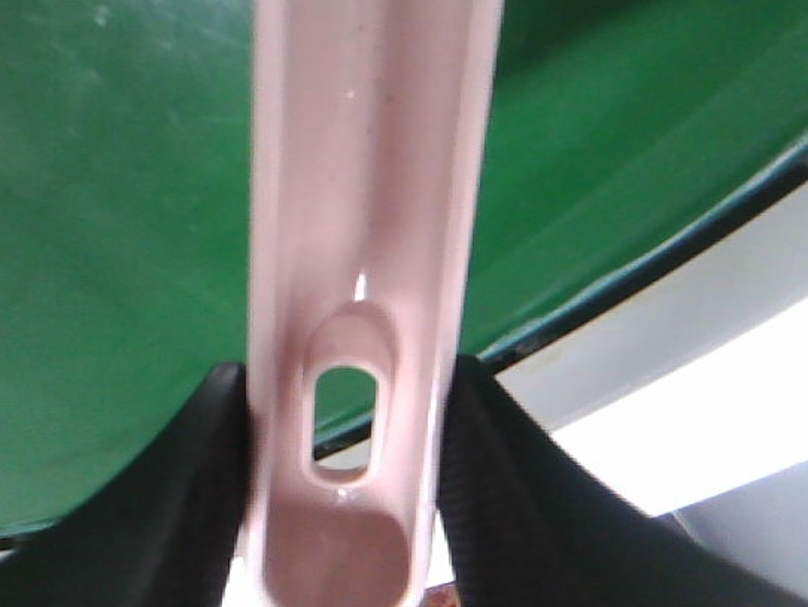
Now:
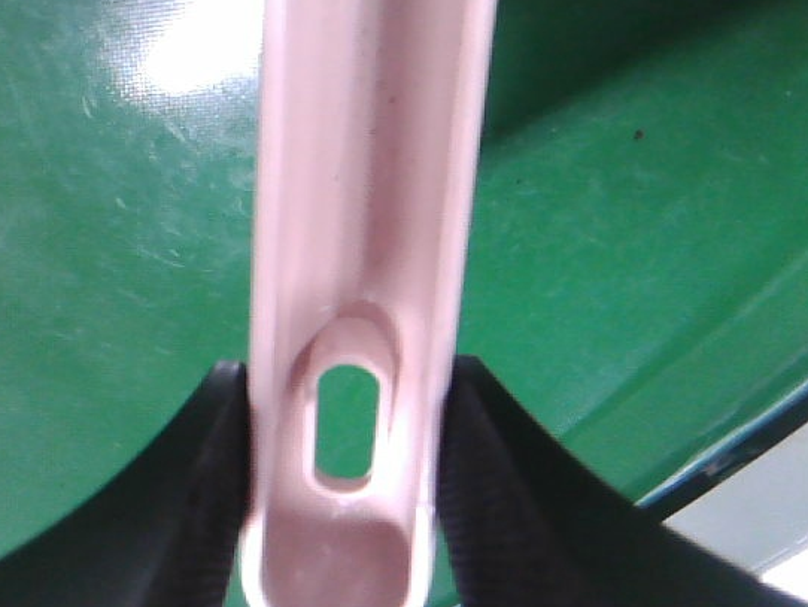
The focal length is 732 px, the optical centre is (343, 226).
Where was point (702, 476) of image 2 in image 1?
[800, 166]
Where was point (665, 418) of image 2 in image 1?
[768, 79]
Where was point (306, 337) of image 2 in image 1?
moved
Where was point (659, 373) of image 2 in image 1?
[776, 2]
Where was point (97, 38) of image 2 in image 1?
out of view
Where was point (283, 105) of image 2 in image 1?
moved
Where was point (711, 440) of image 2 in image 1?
out of view
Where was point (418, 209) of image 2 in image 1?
moved
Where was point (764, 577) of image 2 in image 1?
out of view
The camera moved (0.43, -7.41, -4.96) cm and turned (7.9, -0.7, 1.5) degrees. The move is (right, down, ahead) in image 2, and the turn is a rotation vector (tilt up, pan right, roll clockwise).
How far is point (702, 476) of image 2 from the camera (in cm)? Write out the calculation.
Match in image 1: (800, 166)
Lens distortion: small
Without the rotation = (800, 166) rotated by (-7.9, 0.7, -1.5) degrees = (811, 255)
Disparity in y = 255 - 476 = -221 px
Pixels from centre = 255 - 226 = 29 px
Depth = (focal length * move down - pixels from centre * move ahead) / disparity = (732 * (-7.41) - 29 * (-4.96)) / (-221) = (-5424.12 - (-143.84)) / (-221) = -5280.28 / (-221) = 23.9 cm
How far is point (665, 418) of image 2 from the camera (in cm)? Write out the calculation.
Match in image 1: (768, 79)
Lens distortion: small
Without the rotation = (768, 79) rotated by (-7.9, 0.7, -1.5) degrees = (769, 170)
Disparity in y = 170 - 418 = -248 px
Pixels from centre = 170 - 226 = -56 px
Depth = (focal length * move down - pixels from centre * move ahead) / disparity = (732 * (-7.41) - (-56) * (-4.96)) / (-248) = (-5424.12 - 277.76) / (-248) = -5701.88 / (-248) = 23.0 cm
